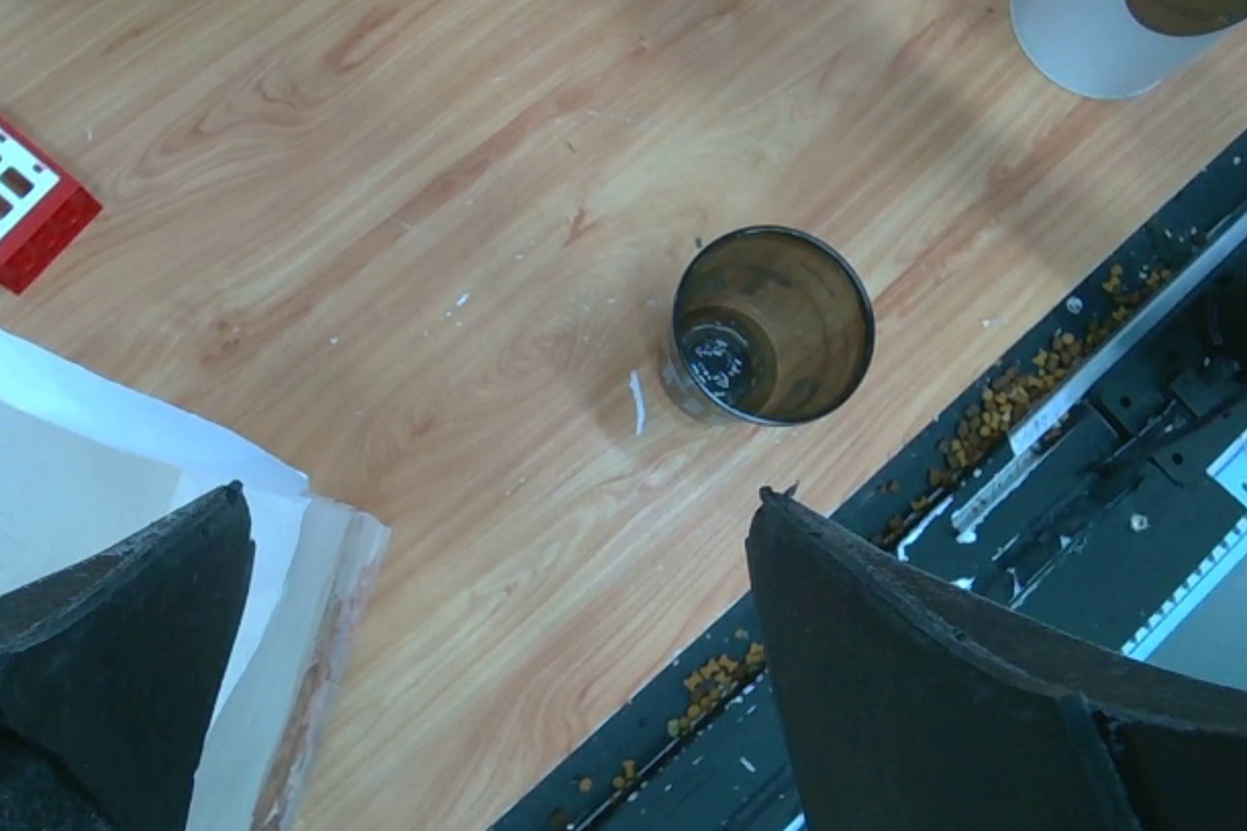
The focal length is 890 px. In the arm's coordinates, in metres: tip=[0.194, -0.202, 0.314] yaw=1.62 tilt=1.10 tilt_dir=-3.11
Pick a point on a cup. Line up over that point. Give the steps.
Cup: at (770, 344)
Where the gripper would land: (474, 560)
Offset right in the image ≈ 0.150 m
Offset up in the image ≈ 0.111 m
Image right, in the arm's axes = (cos(yaw), sin(yaw)) = (cos(1.62), sin(1.62)) = (-0.049, 0.999)
Image up, in the arm's axes = (-sin(yaw), cos(yaw)) = (-0.999, -0.049)
Move = offset right · image right + offset up · image up = 0.150 · (-0.049, 0.999) + 0.111 · (-0.999, -0.049) = (-0.118, 0.144) m
Goal = tip + move = (0.194, -0.202) + (-0.118, 0.144) = (0.076, -0.058) m
Length of the move = √((-0.118)² + 0.144²) = 0.186 m
Already lined up (within 0.02 m)? 0.186 ≥ 0.02, so no
